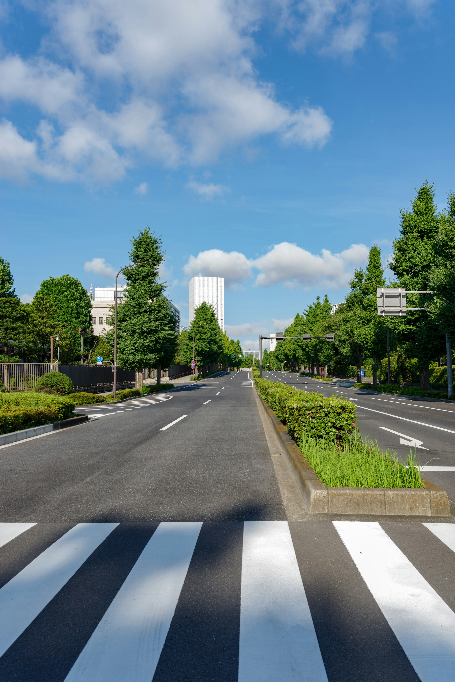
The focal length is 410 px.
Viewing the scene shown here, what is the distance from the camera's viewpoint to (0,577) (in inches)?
138

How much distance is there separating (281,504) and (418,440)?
6.67m

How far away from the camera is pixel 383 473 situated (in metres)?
5.32

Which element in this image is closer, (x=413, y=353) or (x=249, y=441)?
(x=249, y=441)

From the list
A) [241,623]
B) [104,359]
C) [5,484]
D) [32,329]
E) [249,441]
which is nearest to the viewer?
[241,623]

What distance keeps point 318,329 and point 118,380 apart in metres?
35.7

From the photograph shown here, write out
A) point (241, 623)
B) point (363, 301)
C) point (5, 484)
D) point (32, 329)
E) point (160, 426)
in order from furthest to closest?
point (363, 301)
point (32, 329)
point (160, 426)
point (5, 484)
point (241, 623)

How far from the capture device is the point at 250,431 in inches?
477

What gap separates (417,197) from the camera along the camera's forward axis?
3198 cm

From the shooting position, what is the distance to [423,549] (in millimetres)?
3932

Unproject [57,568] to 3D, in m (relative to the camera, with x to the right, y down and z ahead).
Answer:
(-1.51, 2.02, 3.68)

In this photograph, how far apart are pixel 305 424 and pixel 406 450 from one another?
295 centimetres

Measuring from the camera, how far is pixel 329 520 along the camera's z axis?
4.74 meters

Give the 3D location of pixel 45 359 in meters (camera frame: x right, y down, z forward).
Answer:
(-20.32, 2.09, 46.38)

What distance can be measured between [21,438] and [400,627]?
10770mm

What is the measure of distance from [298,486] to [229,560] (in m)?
2.53

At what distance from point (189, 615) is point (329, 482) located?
9.37ft

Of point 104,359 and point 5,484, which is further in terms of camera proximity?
point 104,359

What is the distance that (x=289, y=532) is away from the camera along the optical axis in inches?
174

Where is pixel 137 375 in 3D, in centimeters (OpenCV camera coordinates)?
(-742, 284, 3431)

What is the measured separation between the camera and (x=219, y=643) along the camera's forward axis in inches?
103

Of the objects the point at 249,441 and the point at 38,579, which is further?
the point at 249,441

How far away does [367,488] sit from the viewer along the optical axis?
16.3 feet
